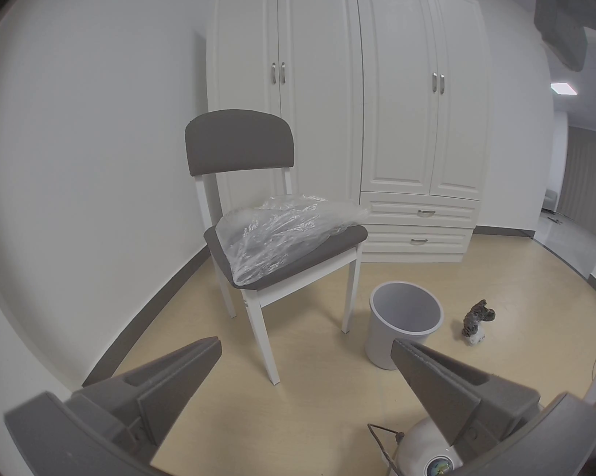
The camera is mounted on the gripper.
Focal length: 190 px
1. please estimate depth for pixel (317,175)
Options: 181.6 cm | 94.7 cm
94.7 cm
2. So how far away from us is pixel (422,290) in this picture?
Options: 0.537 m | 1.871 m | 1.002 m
0.537 m
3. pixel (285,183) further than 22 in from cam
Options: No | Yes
Yes
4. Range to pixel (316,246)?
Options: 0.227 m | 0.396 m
0.396 m
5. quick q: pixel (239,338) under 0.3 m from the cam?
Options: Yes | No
No
